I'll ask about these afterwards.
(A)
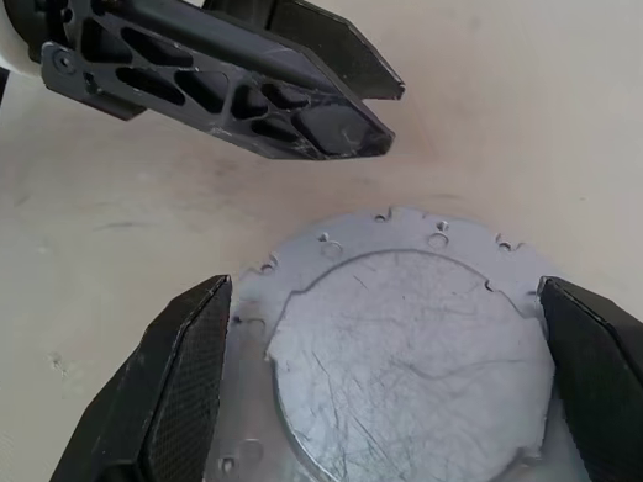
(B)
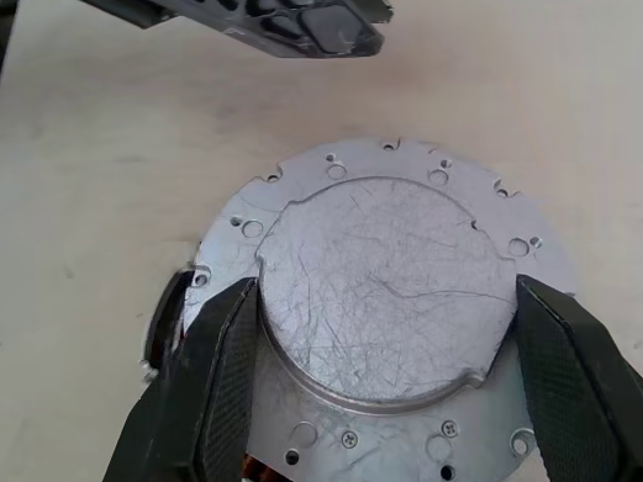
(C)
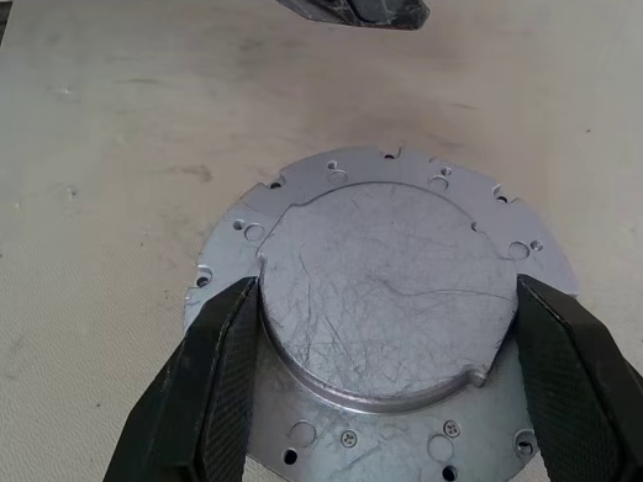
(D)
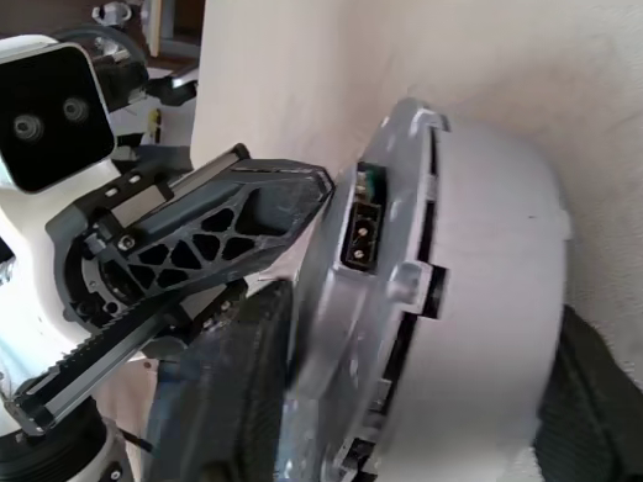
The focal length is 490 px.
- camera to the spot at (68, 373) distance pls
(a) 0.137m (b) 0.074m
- a
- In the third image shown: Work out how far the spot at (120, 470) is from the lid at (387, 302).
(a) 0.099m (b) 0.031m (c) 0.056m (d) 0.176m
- c
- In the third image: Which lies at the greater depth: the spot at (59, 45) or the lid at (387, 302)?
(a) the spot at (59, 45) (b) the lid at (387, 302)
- a
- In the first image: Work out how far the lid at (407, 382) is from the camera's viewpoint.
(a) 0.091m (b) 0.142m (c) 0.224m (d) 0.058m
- a
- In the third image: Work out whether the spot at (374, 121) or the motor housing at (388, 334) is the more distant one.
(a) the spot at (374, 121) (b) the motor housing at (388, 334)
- a
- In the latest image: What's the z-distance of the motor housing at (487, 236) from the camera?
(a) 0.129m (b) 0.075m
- b
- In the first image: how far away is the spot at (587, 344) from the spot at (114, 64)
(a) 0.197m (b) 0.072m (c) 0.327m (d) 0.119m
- d
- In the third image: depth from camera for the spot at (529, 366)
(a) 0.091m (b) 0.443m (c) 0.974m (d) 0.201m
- a
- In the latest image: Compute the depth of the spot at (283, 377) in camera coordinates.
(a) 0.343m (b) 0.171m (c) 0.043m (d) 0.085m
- d
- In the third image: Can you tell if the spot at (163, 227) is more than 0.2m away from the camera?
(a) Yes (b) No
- b
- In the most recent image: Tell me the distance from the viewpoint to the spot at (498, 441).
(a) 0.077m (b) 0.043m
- a
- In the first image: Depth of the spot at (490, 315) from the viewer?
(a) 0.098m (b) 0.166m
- a
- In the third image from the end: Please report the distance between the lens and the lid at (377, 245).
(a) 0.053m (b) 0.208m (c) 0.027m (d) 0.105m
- d
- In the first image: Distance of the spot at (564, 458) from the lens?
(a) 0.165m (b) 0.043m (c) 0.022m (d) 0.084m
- d
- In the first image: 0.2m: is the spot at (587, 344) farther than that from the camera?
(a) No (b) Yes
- a
